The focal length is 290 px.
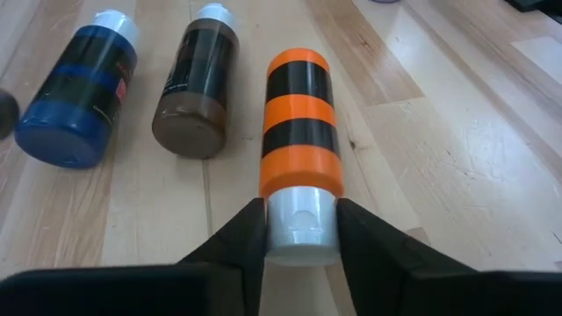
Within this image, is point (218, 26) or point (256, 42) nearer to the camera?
point (218, 26)

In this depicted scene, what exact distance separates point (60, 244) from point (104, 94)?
70mm

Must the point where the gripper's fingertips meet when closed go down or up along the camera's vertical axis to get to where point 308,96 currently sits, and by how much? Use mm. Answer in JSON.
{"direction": "up", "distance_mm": 46}

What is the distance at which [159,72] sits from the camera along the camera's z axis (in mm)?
183

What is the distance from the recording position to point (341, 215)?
99mm

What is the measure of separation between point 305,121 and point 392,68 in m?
0.10

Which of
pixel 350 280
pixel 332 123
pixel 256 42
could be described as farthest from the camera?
pixel 256 42

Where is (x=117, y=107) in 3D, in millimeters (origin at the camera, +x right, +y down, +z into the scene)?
(-85, -27, 145)

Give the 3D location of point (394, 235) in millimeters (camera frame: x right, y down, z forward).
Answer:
(30, 20, 76)

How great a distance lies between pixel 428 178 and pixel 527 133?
6.7 cm

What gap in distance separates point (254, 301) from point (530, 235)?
121mm

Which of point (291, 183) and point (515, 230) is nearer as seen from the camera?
point (291, 183)

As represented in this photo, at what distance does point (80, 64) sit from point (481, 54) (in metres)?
0.24

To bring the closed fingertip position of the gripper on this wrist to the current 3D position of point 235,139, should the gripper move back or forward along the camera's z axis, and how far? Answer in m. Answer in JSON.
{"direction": "forward", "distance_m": 0.041}

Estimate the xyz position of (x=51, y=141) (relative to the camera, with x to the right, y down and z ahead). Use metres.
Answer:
(-0.101, -0.008, 0.123)

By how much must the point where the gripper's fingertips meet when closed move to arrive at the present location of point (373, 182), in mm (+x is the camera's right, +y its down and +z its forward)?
(33, -9, 26)

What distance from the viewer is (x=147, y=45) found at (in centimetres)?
20.2

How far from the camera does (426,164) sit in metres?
0.14

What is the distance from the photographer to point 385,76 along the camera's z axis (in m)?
0.18

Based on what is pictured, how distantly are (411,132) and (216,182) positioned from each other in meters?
0.10

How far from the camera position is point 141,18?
0.22 meters

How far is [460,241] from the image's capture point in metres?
0.12

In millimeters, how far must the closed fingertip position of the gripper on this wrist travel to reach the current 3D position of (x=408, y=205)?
50

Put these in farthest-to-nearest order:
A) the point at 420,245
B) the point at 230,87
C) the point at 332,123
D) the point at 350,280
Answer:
the point at 230,87, the point at 332,123, the point at 350,280, the point at 420,245

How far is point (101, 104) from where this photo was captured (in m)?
0.13

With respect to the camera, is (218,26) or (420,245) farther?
(218,26)

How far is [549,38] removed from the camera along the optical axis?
0.20 meters
